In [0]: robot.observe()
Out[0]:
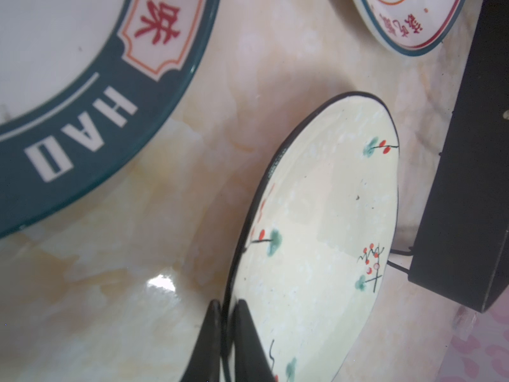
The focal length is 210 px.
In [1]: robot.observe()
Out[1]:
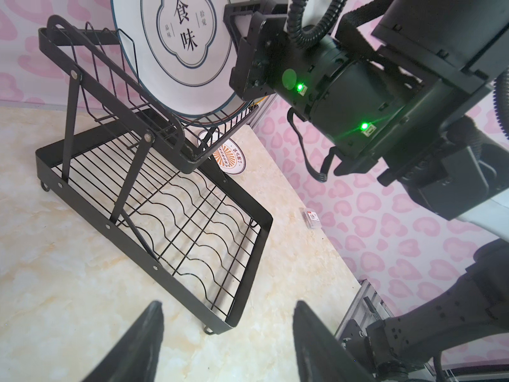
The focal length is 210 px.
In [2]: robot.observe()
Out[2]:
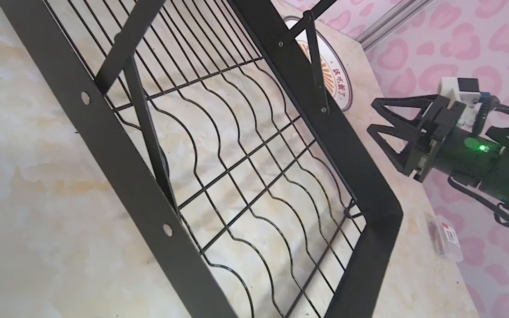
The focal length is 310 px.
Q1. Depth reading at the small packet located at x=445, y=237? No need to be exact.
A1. 59 centimeters

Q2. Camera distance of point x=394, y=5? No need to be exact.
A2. 76 centimeters

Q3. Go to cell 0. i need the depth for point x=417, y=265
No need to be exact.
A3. 24 centimeters

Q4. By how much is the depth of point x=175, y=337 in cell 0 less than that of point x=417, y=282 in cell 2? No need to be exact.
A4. 39 centimeters

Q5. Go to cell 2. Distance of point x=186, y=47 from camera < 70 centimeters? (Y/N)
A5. Y

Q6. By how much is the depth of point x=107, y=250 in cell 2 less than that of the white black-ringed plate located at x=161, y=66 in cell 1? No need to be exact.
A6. 7 centimeters

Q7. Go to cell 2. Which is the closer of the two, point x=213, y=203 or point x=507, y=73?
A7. Point x=213, y=203

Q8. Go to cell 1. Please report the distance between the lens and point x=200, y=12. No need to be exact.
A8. 25 centimeters

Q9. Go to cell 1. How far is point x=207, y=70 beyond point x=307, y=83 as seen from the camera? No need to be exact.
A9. 10 centimeters

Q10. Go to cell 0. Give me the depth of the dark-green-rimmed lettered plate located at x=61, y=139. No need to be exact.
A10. 6 centimeters

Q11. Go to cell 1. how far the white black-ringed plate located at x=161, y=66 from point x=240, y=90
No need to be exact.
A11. 17 centimeters

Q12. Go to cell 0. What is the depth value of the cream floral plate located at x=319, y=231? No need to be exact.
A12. 16 centimeters

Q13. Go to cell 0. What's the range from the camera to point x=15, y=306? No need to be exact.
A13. 7 centimeters

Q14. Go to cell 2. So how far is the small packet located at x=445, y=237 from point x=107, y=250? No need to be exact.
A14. 58 centimeters

